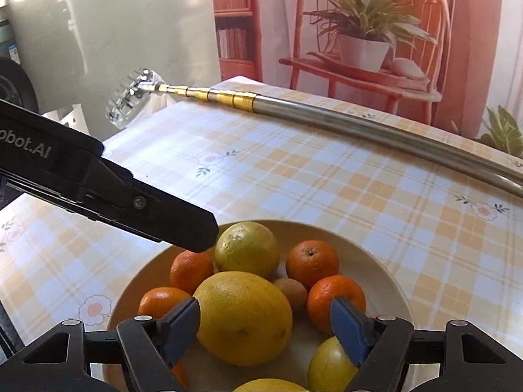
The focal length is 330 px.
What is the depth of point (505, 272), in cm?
23.8
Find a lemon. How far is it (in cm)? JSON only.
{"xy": [245, 316], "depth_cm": 16.7}
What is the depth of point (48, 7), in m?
0.94
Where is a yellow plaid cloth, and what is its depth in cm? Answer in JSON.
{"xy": [471, 252], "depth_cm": 26.0}
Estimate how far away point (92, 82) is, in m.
1.20
